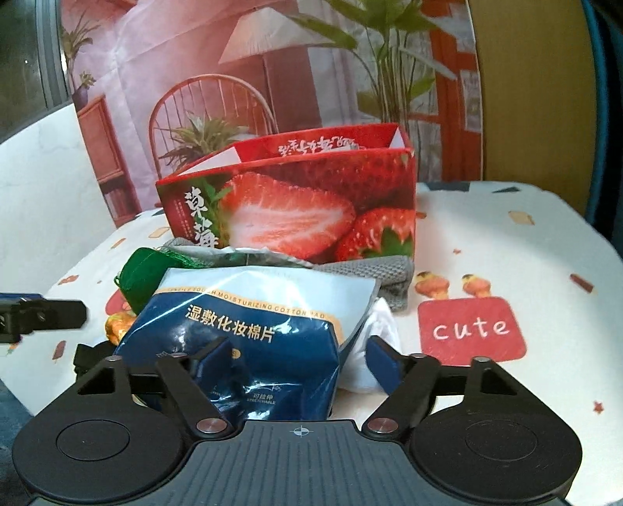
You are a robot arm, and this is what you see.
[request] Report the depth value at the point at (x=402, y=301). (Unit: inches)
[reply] The point at (x=402, y=301) sits about 10.1 inches away.
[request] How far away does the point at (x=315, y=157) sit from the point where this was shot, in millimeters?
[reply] Looks like 263 millimeters.
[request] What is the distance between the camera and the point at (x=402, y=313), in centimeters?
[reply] Depth: 25.7 centimeters.
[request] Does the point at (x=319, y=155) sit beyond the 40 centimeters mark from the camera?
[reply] No.
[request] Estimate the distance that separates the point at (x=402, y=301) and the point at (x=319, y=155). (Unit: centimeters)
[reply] It's about 15.8 centimeters.
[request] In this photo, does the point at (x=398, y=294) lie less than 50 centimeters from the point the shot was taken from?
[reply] Yes.
